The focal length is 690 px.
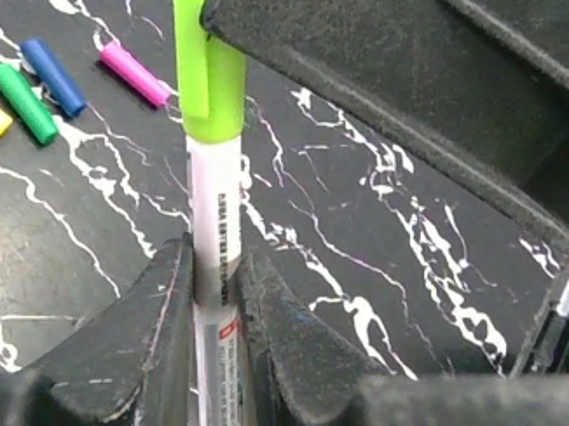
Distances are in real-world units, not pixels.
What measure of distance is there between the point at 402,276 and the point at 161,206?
155mm

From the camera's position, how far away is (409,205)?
44.0 centimetres

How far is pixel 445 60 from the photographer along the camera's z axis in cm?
11.4

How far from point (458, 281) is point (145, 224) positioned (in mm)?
208

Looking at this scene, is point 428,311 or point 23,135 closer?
point 23,135

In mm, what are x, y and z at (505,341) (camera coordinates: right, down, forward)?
(136, 79, 442)

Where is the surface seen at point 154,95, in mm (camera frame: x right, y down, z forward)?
(-68, -62, 352)

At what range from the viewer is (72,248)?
306 millimetres

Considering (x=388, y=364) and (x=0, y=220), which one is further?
(x=388, y=364)

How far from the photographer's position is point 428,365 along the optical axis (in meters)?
0.399

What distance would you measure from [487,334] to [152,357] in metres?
0.381

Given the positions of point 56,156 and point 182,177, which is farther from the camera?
point 182,177

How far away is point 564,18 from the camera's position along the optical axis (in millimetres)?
118

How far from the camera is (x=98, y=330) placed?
0.315 ft

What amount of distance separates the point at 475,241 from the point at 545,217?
0.348 m

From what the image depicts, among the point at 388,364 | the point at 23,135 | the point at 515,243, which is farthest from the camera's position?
the point at 515,243

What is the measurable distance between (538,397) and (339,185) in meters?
0.379

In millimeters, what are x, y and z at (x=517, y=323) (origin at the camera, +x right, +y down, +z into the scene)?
(148, 70, 455)

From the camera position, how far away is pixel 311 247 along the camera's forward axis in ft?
1.259

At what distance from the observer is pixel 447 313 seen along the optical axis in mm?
424

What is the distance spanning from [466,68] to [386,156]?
33.1 cm

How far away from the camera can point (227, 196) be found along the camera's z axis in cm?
12.7

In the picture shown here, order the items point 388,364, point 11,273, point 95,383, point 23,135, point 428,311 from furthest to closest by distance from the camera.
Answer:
point 428,311
point 388,364
point 23,135
point 11,273
point 95,383
